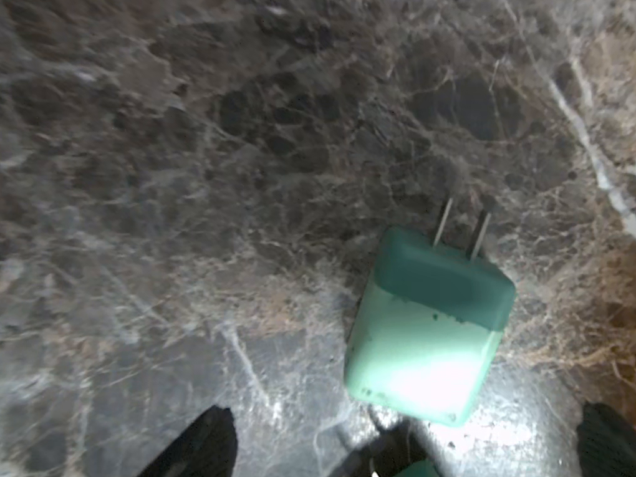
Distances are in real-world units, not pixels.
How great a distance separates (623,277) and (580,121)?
0.055 metres

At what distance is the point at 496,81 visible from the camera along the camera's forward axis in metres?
0.128

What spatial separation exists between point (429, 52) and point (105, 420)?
157mm

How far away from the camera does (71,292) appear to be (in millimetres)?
156

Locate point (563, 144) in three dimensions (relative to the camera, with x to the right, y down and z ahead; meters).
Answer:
(0.085, -0.030, 0.129)

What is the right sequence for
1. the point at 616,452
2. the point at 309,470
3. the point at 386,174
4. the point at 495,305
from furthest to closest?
the point at 309,470 > the point at 386,174 > the point at 495,305 > the point at 616,452

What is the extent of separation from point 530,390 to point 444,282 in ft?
0.209

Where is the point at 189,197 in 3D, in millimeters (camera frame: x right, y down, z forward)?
(-40, -13, 146)

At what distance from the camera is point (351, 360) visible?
0.127 m

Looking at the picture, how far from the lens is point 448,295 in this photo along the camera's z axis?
0.117m

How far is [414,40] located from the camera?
5.08 inches

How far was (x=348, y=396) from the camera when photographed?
15.3 centimetres

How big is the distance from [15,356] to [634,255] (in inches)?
8.29

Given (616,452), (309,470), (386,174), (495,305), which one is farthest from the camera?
(309,470)

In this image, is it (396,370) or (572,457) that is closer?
(396,370)

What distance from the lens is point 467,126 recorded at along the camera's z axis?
13.2 cm

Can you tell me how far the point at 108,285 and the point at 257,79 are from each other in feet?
0.258

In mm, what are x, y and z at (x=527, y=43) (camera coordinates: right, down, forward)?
(70, -61, 125)

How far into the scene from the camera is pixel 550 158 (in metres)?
0.131

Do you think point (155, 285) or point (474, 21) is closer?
point (474, 21)

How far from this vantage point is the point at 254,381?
0.155 meters

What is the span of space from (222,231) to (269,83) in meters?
0.048

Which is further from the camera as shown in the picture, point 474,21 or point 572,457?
point 572,457
